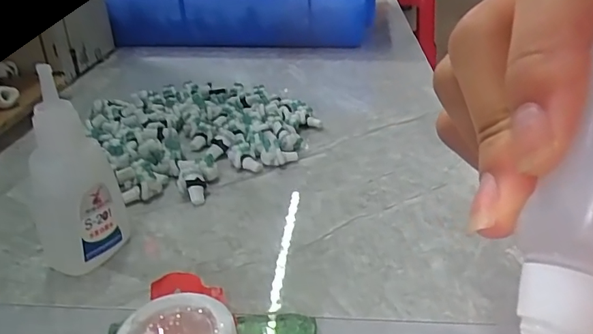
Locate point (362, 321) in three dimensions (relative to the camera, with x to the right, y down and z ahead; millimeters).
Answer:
(23, 53, 169)

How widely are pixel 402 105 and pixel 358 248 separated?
163 millimetres

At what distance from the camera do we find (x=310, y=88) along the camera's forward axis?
1.220ft

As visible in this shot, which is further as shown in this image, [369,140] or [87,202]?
[369,140]

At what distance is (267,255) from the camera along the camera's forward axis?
0.202m

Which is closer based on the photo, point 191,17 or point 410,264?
point 410,264

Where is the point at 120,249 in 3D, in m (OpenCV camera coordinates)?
(-0.073, 0.034, 0.205)

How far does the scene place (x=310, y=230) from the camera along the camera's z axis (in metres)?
0.215

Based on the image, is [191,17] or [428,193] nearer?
[428,193]

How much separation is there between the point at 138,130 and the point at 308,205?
11.7 centimetres

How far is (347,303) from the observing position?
177mm

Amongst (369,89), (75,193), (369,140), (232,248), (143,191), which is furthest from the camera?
(369,89)

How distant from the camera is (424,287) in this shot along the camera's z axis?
0.600 feet

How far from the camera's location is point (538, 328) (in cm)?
9.5

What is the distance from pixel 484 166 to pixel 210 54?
38.2 centimetres

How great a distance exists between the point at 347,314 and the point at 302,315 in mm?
16

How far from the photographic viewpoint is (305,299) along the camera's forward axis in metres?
0.179

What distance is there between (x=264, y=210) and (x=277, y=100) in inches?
4.18

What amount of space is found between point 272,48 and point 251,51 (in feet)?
0.067

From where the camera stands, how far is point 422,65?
42.0 centimetres

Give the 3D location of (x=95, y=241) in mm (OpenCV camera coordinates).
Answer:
(-78, 29, 191)

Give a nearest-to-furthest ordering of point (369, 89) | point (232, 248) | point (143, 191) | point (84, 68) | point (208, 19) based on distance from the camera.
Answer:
point (232, 248) → point (143, 191) → point (369, 89) → point (84, 68) → point (208, 19)

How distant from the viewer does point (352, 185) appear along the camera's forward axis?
0.248 meters
